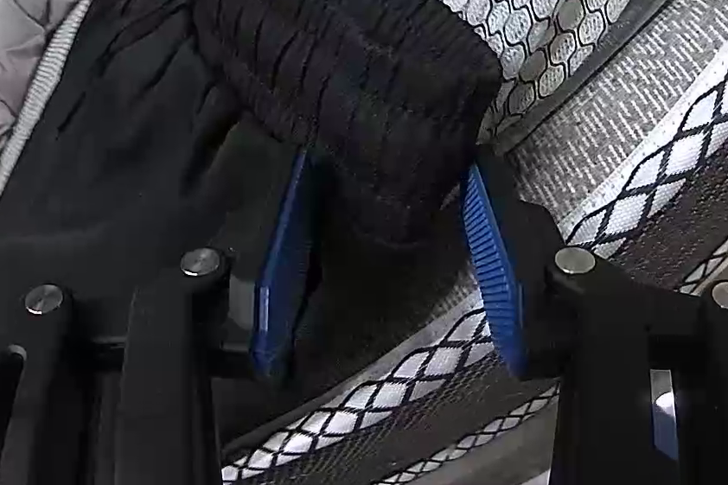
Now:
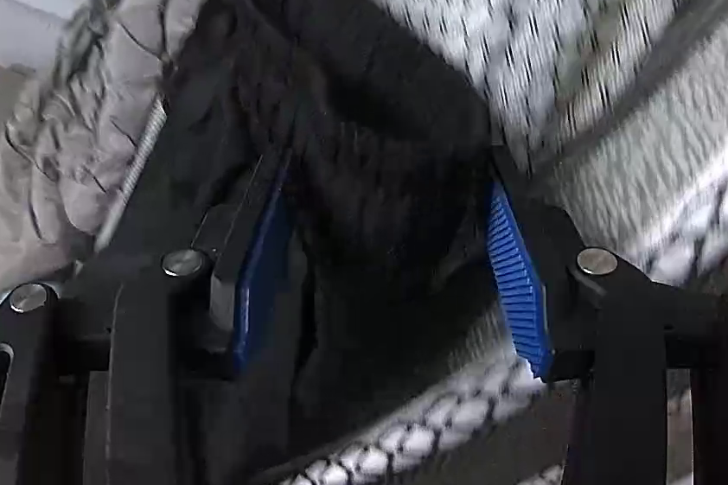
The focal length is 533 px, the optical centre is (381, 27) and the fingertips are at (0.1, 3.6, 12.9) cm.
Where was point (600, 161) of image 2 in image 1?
[555, 129]
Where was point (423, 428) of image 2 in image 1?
[393, 383]
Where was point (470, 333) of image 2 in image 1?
[438, 287]
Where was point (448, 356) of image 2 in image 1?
[415, 309]
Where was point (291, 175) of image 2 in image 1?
[308, 158]
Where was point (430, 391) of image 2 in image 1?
[399, 348]
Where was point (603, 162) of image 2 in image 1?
[559, 131]
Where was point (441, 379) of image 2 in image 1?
[410, 334]
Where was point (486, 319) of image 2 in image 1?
[451, 274]
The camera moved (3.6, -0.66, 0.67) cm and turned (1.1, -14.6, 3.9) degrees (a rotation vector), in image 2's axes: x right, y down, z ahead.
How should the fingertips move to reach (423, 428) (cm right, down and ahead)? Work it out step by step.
In image 1: (393, 383)
Lens distortion: large, but it has little effect on this depth
With the camera's turn undone = (393, 383) rotated by (-1.1, 14.6, -3.9) degrees = (560, 408)
Disparity in x = 560 - 423 = 137 px
Pixels from centre = 560 - 381 = 179 px
Depth = (focal length · move right - pixels from centre · move ahead) / disparity = (533 · 3.6 - 179 · 0.67) / 137 = (1918.8 - 119.93) / 137 = 1798.87 / 137 = 13.1 cm
Right of the camera ≈ 1.3 cm
Down from the camera ≈ 12.5 cm
Offset = (right, down, depth) - fingertips = (1.3, 12.5, 13.1) - (0.1, 3.6, 12.9) = (1.2, 8.9, 0.2) cm
Between the fingers? no
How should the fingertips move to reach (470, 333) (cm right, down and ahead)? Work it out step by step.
In image 1: (438, 287)
Lens distortion: large, but it has little effect on this depth
With the camera's turn undone = (438, 287) rotated by (-1.1, 14.6, -3.9) degrees = (604, 308)
Disparity in x = 604 - 470 = 134 px
Pixels from centre = 604 - 381 = 223 px
Depth = (focal length · move right - pixels from centre · move ahead) / disparity = (533 · 3.6 - 223 · 0.67) / 134 = (1918.8 - 149.41) / 134 = 1769.39 / 134 = 13.2 cm
Right of the camera ≈ 2.5 cm
Down from the camera ≈ 8.7 cm
Offset = (right, down, depth) - fingertips = (2.5, 8.7, 13.2) - (0.1, 3.6, 12.9) = (2.4, 5.1, 0.3) cm
Between the fingers? no
